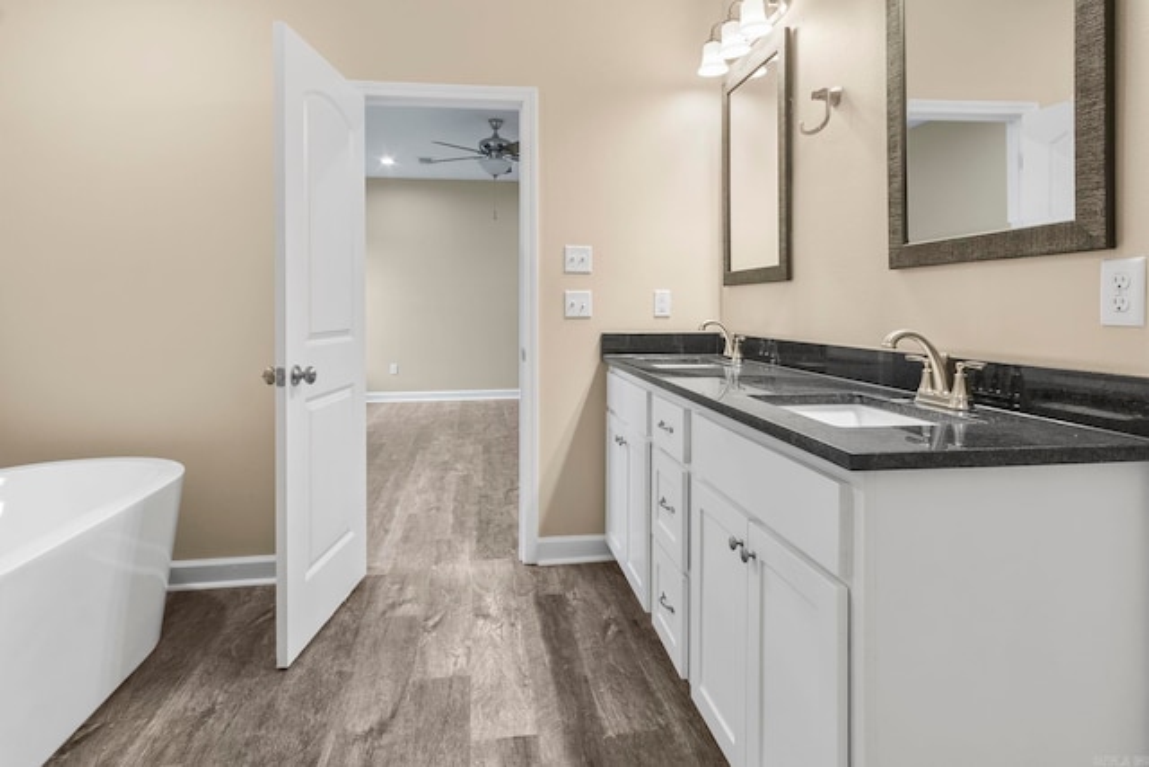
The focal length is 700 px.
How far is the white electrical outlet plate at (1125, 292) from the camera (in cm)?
116.0
